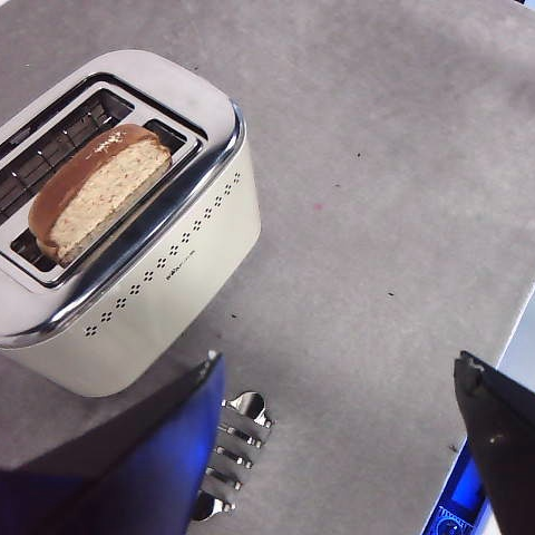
* **up-down alignment to the rack seen at (233, 451), tool frame:** 24.8cm down
* **L/R of the rack seen at (233, 451) w.r.t. gripper:** left
* **the rack seen at (233, 451) depth along approach from the fingertips:** 26.1cm
